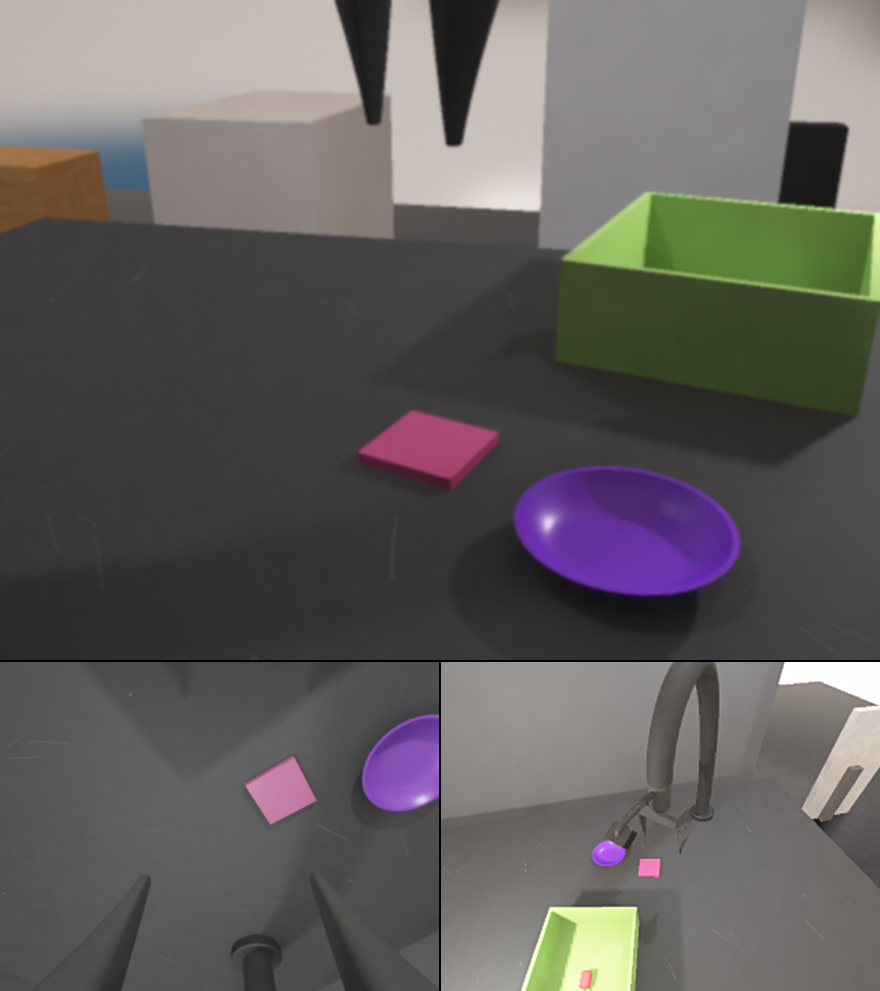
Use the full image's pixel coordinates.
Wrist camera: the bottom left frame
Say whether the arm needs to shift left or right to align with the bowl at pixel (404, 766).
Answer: Right
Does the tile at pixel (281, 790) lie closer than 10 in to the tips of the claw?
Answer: Yes
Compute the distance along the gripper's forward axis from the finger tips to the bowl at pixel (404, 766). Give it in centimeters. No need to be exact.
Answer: ~18 cm
